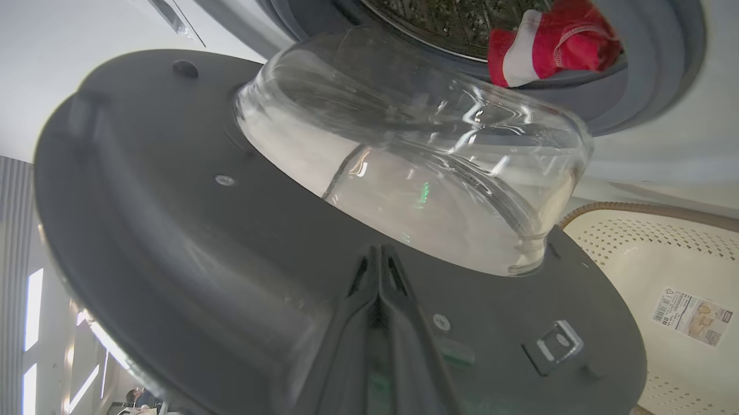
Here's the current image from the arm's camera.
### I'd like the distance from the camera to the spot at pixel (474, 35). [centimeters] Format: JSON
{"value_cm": 35.1}

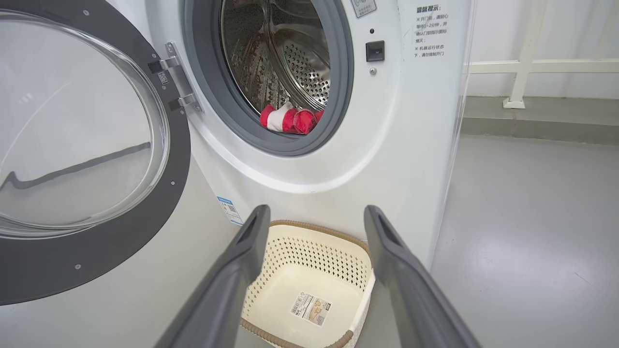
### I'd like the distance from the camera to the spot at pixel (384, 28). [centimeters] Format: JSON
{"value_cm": 26.3}

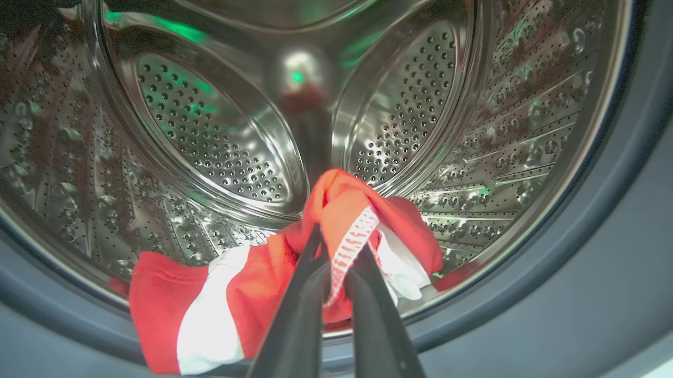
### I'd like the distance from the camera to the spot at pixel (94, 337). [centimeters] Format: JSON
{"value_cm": 14.3}

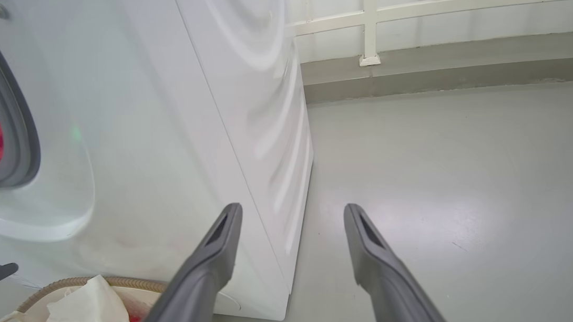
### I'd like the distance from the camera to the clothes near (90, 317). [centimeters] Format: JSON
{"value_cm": 32.4}

